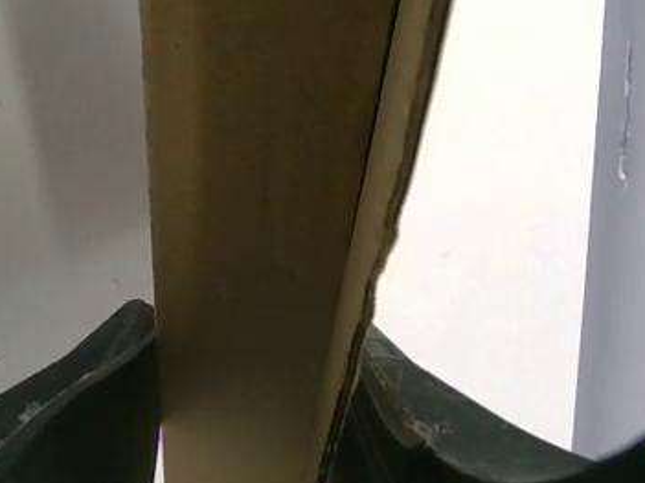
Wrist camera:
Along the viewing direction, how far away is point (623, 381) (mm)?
Depth: 598 mm.

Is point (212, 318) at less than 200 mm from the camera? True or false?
True.

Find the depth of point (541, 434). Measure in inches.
Approximately 23.4 in.

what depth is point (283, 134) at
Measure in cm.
Close to 8.6 cm.

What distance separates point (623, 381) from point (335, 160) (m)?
Somewhere around 0.574 m.

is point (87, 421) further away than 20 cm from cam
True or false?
False.

